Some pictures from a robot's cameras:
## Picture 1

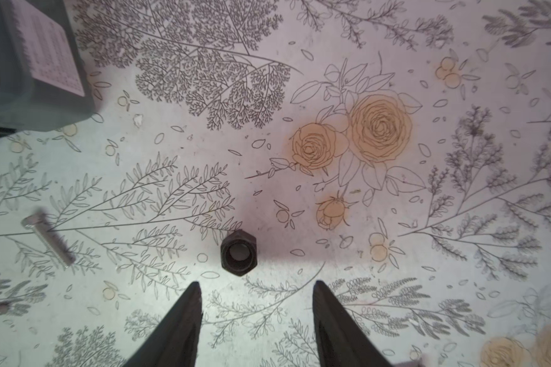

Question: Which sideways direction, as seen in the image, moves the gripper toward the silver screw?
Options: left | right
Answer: left

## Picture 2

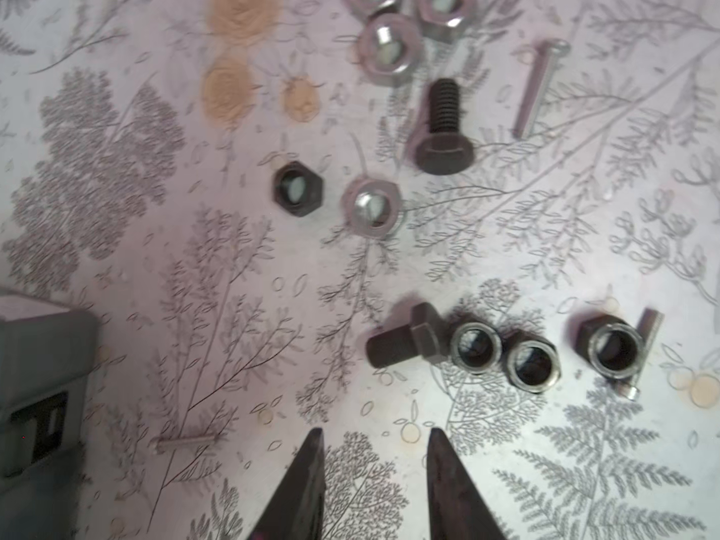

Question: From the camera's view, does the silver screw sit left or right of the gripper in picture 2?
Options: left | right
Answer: right

